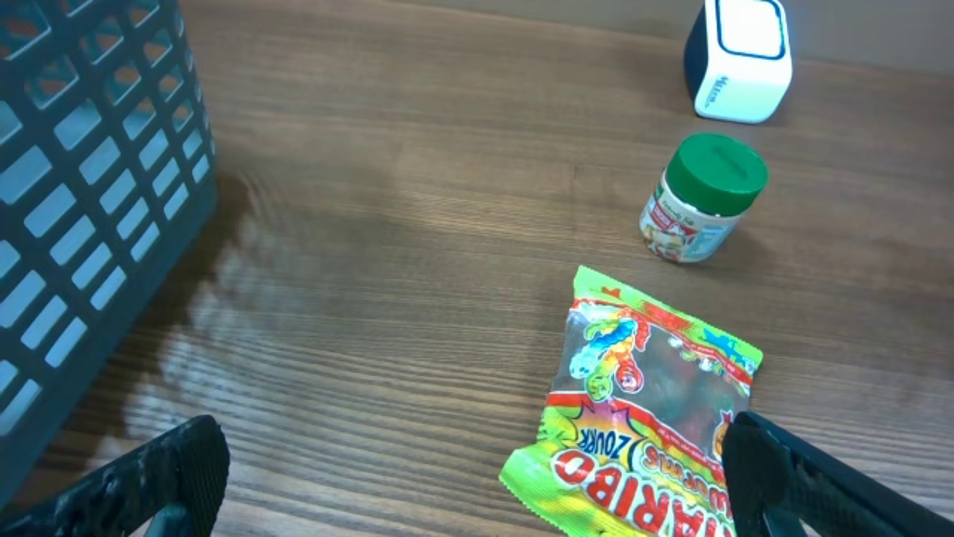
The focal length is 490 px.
The fingertips would draw level with the grey basket located at x=108, y=148 after a forward move of 18.5 cm.
The gap from the gripper tips to the jar located at x=713, y=181 is around 30.7 cm.
From the hand camera's perspective, the grey basket located at x=108, y=148 is offset from the gripper centerline by 1.8 cm up.
I need to move sideways to line up with the grey basket located at x=108, y=148, and the move is 19.6 cm to the left.
